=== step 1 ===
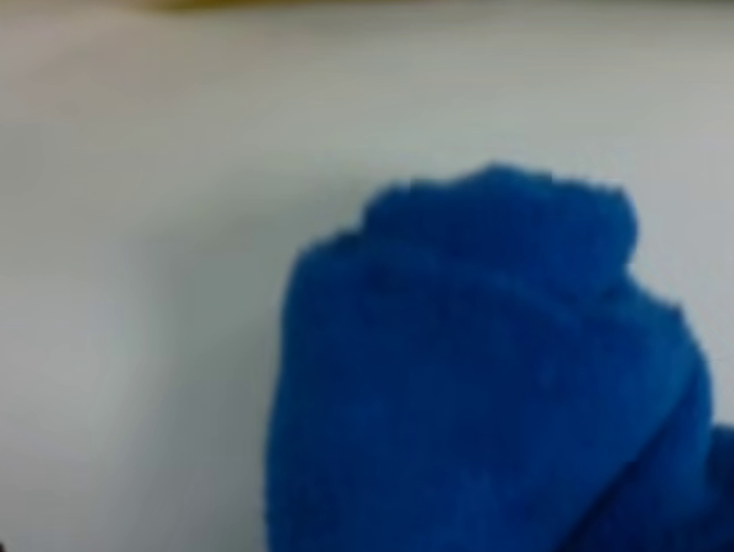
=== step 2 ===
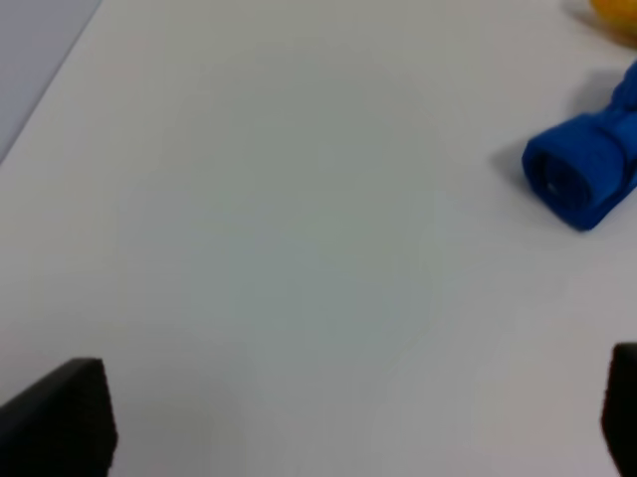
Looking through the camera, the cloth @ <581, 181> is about 39.6 cm away.
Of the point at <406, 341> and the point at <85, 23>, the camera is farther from the point at <85, 23>.
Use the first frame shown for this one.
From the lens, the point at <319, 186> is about 14.9 cm away.
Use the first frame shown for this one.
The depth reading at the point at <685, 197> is 14.4 cm.
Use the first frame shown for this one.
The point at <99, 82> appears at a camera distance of 15.3 cm.
